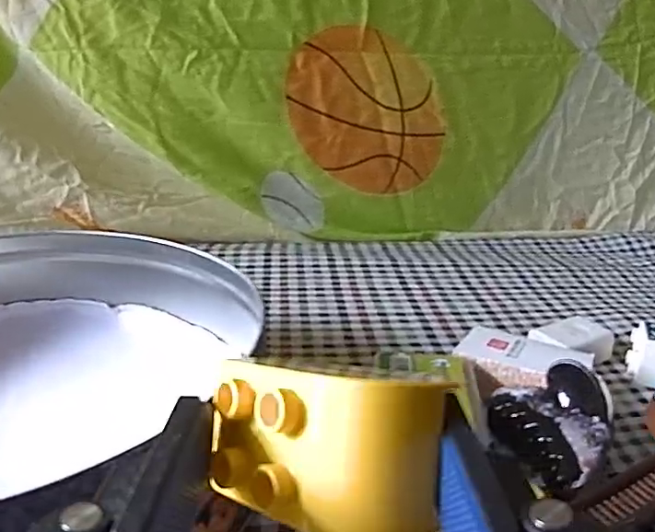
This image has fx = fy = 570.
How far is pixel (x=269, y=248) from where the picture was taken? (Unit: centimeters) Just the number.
52.4
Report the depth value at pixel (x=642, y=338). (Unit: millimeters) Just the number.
302
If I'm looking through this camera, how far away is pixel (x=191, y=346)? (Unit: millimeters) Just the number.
310
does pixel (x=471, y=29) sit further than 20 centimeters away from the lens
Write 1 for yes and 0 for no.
1
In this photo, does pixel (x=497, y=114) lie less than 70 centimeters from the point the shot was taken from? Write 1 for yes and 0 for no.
1
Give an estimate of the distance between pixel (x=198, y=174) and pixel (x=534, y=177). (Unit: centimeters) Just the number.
34.2
